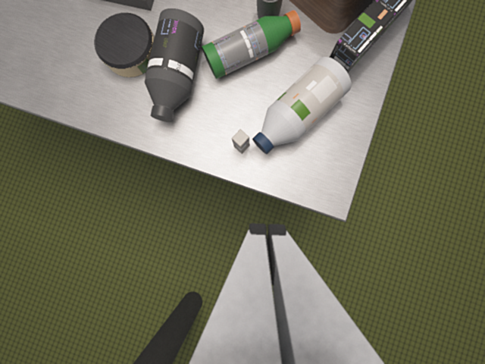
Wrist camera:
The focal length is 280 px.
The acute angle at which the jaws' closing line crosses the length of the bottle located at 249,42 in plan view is 28 degrees.
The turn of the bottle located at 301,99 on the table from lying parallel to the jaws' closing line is 46 degrees.
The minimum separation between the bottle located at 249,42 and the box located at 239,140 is 9 cm.
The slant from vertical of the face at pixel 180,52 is 58 degrees.
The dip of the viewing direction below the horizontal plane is 85 degrees.
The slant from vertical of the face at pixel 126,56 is 90 degrees.
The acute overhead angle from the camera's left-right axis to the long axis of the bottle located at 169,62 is 79 degrees.
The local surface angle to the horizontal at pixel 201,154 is 0 degrees.
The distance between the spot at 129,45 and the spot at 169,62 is 8 cm.
